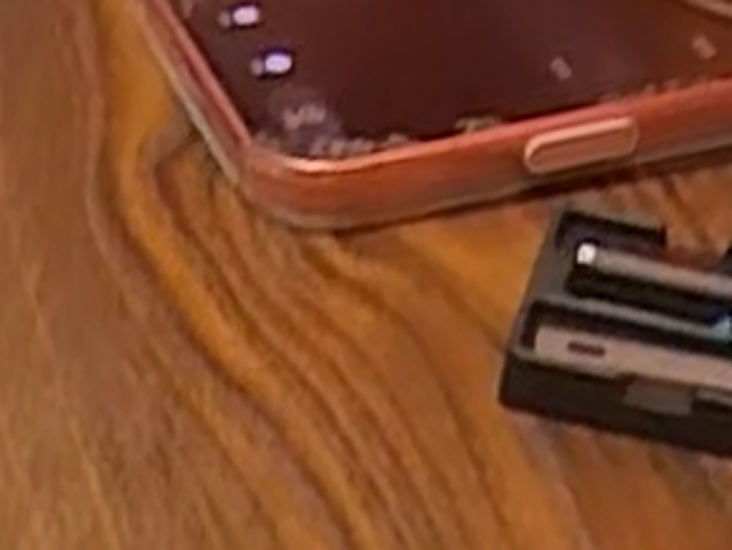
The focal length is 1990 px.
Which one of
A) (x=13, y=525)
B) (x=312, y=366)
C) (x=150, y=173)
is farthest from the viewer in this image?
(x=150, y=173)

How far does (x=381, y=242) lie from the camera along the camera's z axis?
1.008ft

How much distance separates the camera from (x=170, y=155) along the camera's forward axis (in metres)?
0.321

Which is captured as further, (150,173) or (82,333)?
(150,173)

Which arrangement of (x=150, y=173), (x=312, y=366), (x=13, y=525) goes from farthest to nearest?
1. (x=150, y=173)
2. (x=312, y=366)
3. (x=13, y=525)

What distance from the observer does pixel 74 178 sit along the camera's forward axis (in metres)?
0.310

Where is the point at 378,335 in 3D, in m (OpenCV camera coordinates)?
(0.002, 0.009, 0.288)

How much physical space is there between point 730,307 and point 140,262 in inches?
3.44

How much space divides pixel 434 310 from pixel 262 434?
0.036m

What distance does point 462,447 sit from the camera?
27.0 cm

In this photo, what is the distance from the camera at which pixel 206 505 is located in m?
0.260

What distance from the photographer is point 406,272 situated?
300mm

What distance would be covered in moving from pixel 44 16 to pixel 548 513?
144 millimetres

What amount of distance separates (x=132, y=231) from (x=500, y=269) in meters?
0.056

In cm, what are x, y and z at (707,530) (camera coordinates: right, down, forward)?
(4.5, 3.4, 25.9)

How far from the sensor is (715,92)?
0.320 meters

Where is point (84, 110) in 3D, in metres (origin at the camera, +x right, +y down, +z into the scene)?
(-0.046, -0.027, 0.327)

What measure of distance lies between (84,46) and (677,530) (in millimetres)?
142

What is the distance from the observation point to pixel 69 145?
1.038ft

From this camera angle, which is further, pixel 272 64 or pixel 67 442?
pixel 272 64

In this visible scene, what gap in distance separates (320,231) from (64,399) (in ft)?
0.175

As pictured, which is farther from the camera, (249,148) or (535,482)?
(249,148)

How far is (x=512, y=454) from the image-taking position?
0.269 meters
